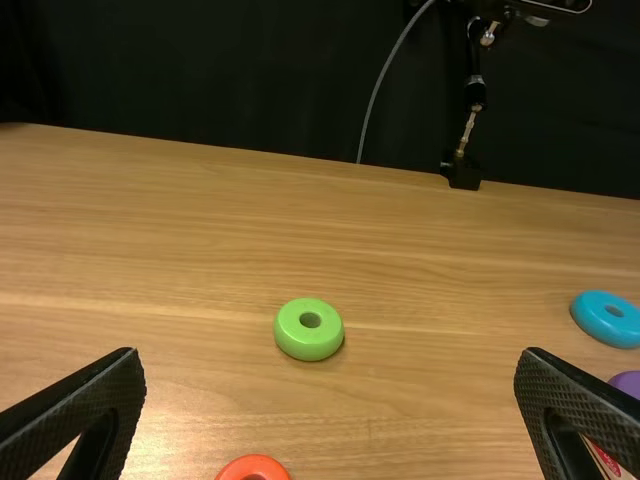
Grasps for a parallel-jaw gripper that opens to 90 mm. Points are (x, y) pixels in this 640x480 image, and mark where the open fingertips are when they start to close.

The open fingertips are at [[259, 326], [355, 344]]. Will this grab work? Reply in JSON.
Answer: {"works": true}

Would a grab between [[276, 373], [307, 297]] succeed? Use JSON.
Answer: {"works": true}

